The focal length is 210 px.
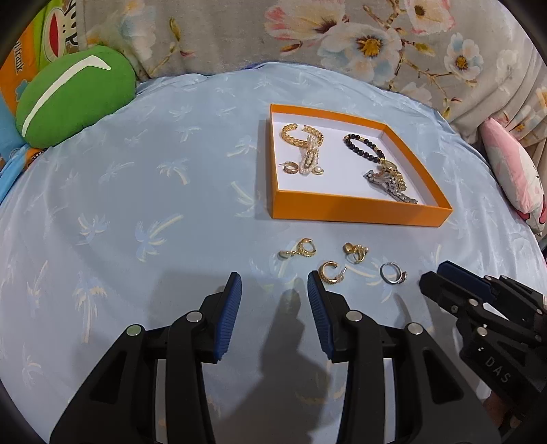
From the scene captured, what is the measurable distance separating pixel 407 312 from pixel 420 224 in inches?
4.20

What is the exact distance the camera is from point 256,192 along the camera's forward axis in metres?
0.199

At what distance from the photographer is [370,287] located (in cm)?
14.5

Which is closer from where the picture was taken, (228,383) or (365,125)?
(228,383)

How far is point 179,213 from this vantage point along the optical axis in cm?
17.2

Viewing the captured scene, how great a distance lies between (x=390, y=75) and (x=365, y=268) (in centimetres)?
56.7

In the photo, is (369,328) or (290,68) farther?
(290,68)

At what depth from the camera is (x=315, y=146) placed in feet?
0.808

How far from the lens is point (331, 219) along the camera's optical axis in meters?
0.180

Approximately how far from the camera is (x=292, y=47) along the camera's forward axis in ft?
1.248

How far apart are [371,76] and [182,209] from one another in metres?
0.575

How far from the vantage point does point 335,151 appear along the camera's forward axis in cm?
26.8

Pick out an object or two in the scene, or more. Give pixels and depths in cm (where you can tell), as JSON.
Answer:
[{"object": "dark bead bracelet", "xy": [362, 147]}, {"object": "gold bangle", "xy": [297, 135]}, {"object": "gold hoop", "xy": [330, 272]}, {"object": "pearl strand", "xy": [309, 161]}, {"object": "drop", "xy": [301, 249], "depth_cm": 15.9}, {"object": "orange box", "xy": [356, 208], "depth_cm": 17.0}]

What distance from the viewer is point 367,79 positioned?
43.2 centimetres

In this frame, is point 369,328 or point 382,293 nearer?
point 369,328

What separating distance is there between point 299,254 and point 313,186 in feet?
0.281

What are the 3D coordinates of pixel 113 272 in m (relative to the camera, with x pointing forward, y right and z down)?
(0.126, -0.125, 0.039)

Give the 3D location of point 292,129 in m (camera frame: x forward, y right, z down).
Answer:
(0.291, 0.029, -0.138)
